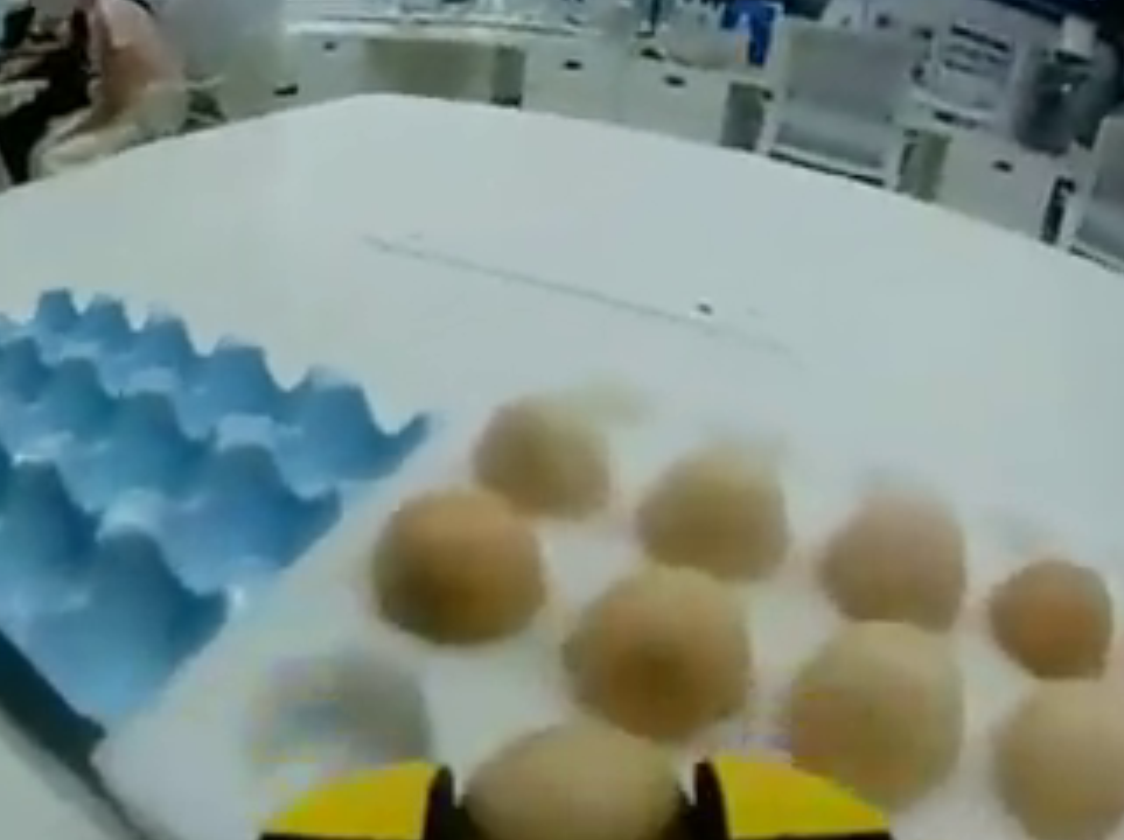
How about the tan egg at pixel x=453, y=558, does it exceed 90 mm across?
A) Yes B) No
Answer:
B)
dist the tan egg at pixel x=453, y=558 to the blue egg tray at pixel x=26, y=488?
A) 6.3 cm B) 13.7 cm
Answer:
B)
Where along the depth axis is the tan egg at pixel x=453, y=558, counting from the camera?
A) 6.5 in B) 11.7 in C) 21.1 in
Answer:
A)
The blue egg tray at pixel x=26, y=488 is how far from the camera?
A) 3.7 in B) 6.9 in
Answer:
B)
